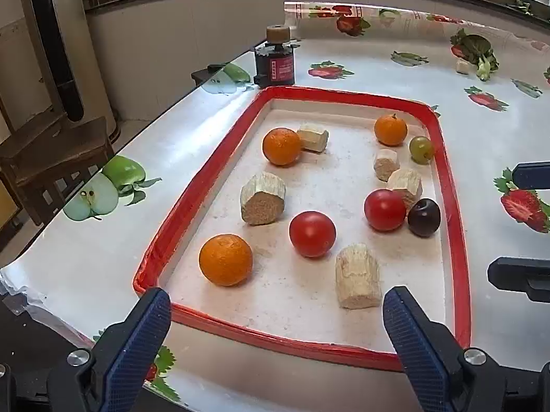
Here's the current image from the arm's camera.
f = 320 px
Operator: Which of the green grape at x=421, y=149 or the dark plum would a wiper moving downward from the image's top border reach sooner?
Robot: The green grape.
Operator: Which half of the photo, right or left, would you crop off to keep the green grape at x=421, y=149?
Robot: Left.
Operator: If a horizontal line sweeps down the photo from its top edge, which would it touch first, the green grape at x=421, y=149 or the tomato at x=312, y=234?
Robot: The green grape.
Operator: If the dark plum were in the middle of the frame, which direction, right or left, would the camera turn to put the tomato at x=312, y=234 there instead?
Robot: Left.
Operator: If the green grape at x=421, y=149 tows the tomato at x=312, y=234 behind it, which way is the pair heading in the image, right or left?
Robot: Right.
